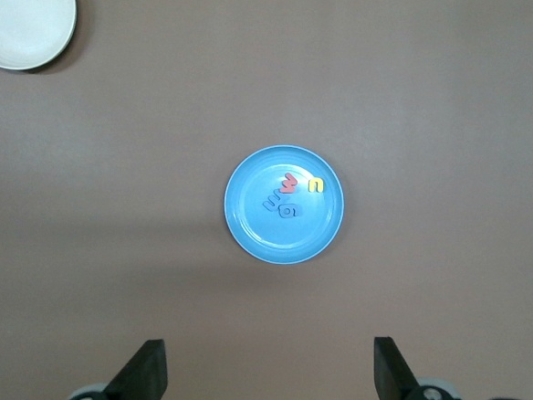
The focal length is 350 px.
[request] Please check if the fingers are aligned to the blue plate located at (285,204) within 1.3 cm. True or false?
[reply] False
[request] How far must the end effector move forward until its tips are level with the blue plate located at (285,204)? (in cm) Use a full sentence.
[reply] In the gripper's forward direction, the gap from the tips to the blue plate located at (285,204) measures 44.5 cm.
